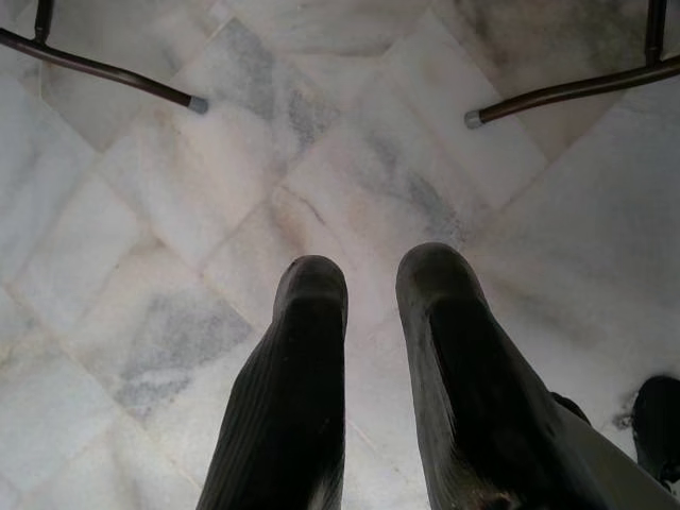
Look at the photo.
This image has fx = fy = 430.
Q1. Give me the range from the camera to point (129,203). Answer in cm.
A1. 75.7 centimeters

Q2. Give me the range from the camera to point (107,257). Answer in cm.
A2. 75.6 centimeters

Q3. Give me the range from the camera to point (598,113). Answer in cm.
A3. 65.8 centimeters

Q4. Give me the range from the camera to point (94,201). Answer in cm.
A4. 76.9 centimeters

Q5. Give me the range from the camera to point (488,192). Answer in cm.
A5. 67.4 centimeters

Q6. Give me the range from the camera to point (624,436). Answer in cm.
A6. 62.7 centimeters

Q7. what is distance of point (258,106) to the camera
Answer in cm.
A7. 73.6 centimeters

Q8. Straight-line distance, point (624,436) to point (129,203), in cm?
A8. 87.0 centimeters

